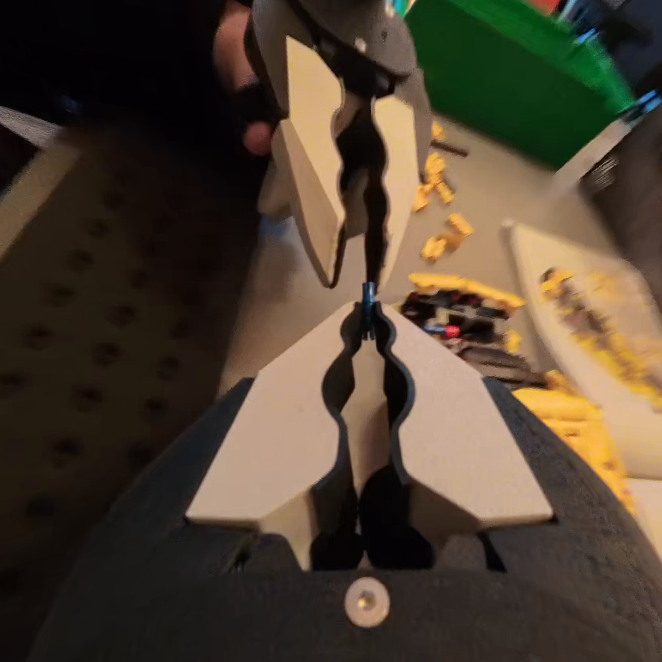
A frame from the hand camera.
[request] Give an estimate of the distance between the spot at <620, 376> and the spot at <215, 57>. [inches] Leave out the unit.
[reply] 14.4
[request] Check which of the spot at <382, 343> and the spot at <529, 348> is farther from the camera.
[reply] spot at <529, 348>
[request] How far is the spot at <9, 231> from where the picture was taken? [inches] Leave out the unit.
[reply] 8.5
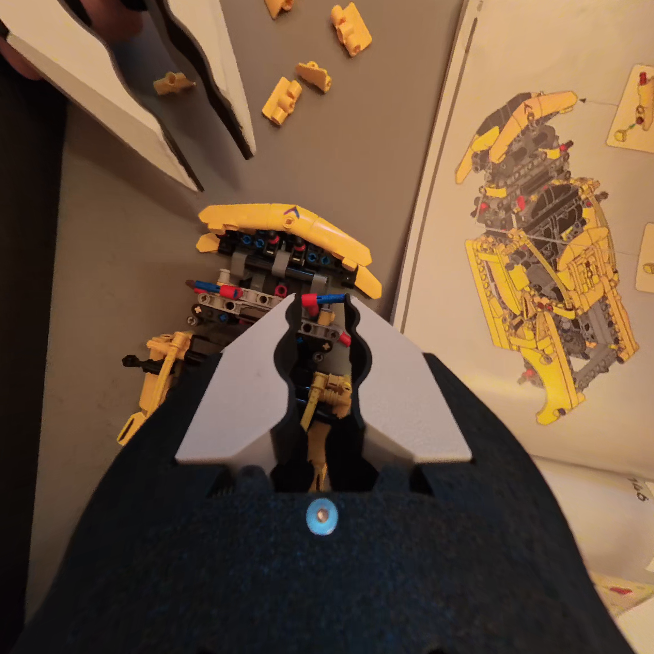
[request] Give an estimate of the distance between the spot at <364, 467> and the spot at <192, 83>. [inches] Leave out the unit.
[reply] 10.2
[request] Check which of the spot at <300, 264> and the spot at <138, 119> is farther from the camera.
[reply] spot at <300, 264>
[request] How far is the spot at <364, 467> from where the picture was taken? [inches] Leave out the unit.
[reply] 6.5
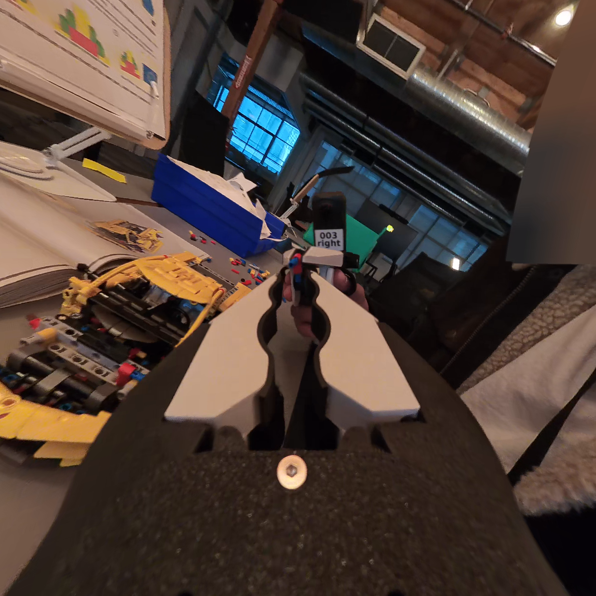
[request] Give an estimate of the distance between the spot at <252, 49> and the spot at <236, 30>. [inches] Leave out the unit.
[reply] 65.9
[request] Check which of the spot at <532, 91> and the spot at <352, 255> is farther from the camera.
[reply] spot at <532, 91>
[request] How far is the spot at <252, 49> from where the picture was taken? [inches] Leave out the unit.
[reply] 141.8
